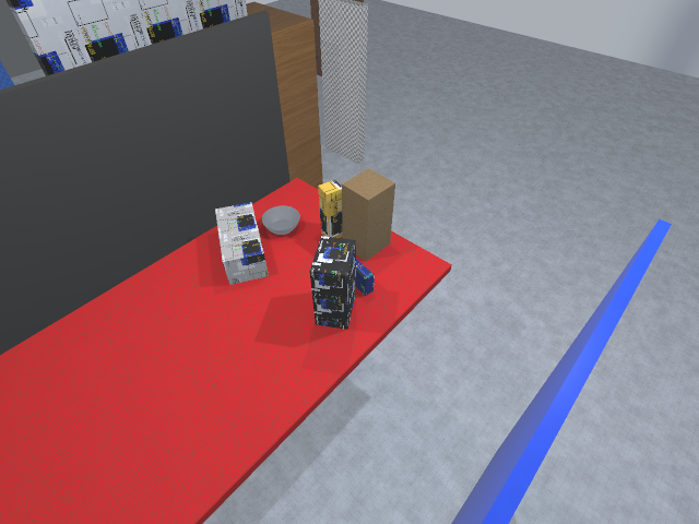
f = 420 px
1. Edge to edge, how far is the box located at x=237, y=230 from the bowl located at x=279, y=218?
1.7 centimeters
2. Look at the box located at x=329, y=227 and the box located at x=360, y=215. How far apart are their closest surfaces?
2.5 centimeters
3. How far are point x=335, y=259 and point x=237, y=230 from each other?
35.7 centimeters
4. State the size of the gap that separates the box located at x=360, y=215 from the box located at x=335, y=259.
12.2 centimeters
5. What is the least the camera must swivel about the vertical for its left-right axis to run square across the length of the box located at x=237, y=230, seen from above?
17 degrees
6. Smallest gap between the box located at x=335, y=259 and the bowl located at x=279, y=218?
22.7 centimeters
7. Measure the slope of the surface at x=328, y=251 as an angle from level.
0 degrees
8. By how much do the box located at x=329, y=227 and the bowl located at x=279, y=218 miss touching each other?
6.5 centimeters
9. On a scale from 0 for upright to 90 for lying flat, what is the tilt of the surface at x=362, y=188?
89 degrees
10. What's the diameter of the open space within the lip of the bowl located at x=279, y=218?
10.8 centimeters
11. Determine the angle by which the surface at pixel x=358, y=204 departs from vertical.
0 degrees
